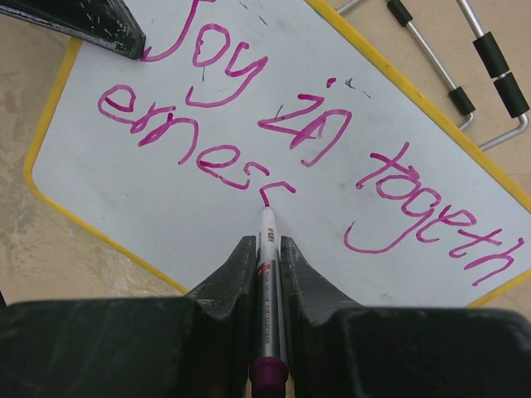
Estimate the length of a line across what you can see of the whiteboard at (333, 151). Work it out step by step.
True span ~ 26.3 cm
Endpoints: (41, 127), (495, 165)
Span in pixels = sqrt((495 - 41)**2 + (165 - 127)**2) = 456 px
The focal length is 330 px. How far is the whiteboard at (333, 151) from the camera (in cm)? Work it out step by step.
Distance from the camera = focal length * true span / span in pixels = 330 * 26.3 / 456 = 19.0 cm
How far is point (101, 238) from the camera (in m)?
0.23
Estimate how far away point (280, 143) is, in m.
0.18
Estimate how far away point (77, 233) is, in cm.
27.4
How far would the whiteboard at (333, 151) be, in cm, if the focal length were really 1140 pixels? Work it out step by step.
Distance from the camera = focal length * true span / span in pixels = 1140 * 26.3 / 456 = 65.8 cm
